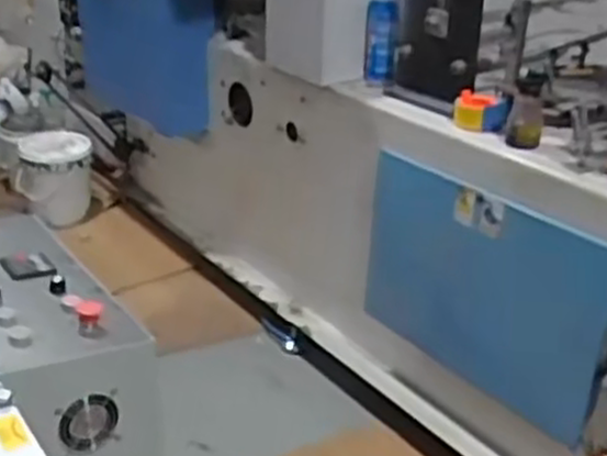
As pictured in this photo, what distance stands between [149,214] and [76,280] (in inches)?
62.48

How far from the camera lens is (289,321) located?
7.674ft

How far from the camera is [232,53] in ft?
7.219

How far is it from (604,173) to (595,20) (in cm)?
38.6

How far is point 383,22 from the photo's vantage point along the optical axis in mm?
1949

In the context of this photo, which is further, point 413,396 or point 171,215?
point 171,215

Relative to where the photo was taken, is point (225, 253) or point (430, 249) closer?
point (430, 249)

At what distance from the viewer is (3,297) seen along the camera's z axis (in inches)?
47.76

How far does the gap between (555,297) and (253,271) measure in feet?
3.740

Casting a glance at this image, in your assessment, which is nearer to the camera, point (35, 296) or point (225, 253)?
point (35, 296)

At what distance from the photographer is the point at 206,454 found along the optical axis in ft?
6.191

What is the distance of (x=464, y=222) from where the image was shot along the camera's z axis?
172.0 centimetres

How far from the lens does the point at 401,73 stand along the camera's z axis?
76.80 inches

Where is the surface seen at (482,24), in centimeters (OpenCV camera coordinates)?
(40.2, -45.9, 196.4)

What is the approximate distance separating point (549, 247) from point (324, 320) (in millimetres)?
746

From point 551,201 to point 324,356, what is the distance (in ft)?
2.950

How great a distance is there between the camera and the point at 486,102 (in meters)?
1.793

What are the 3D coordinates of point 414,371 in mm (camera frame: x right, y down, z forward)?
(251, 328, 1975)

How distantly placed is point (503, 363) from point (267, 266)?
3.185 ft

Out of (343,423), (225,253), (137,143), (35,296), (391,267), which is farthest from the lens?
(137,143)

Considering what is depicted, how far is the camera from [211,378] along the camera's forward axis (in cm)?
201.6

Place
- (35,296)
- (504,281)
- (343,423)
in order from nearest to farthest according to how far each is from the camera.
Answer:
1. (35,296)
2. (504,281)
3. (343,423)

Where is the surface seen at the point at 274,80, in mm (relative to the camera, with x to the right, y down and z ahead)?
(-72, -368, 2135)
